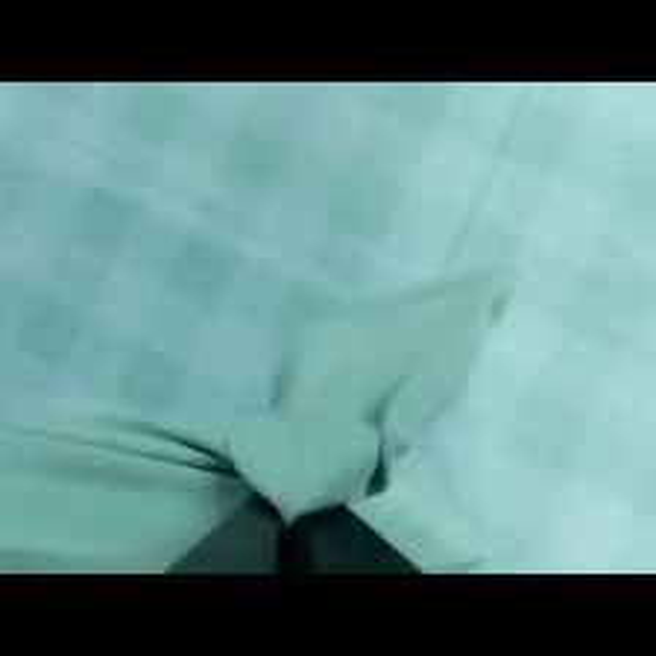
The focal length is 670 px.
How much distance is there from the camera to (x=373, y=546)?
145 millimetres

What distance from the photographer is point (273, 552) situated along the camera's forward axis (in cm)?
15.0

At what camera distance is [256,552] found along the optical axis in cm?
14.1

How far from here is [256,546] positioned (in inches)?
5.67

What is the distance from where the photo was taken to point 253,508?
168 millimetres

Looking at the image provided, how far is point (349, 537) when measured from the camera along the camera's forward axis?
0.149 metres

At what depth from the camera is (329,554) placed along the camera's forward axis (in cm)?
14.2

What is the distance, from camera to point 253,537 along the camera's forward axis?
14.9cm
